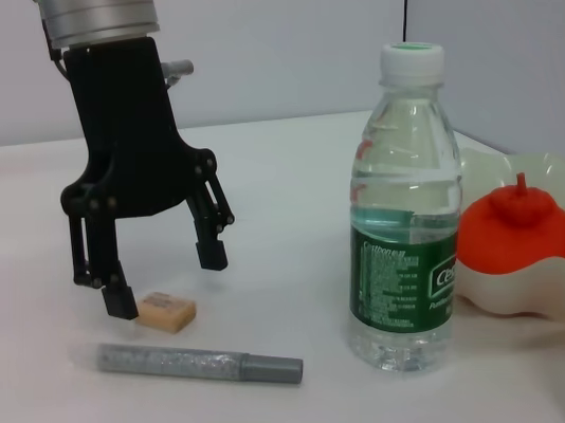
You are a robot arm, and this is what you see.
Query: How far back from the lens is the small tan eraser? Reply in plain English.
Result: That's 393 mm.
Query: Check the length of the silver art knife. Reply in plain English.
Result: It's 113 mm long.
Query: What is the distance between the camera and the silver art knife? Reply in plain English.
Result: 348 mm from the camera.
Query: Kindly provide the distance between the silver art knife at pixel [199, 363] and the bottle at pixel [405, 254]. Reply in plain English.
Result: Around 127 mm, point to point.
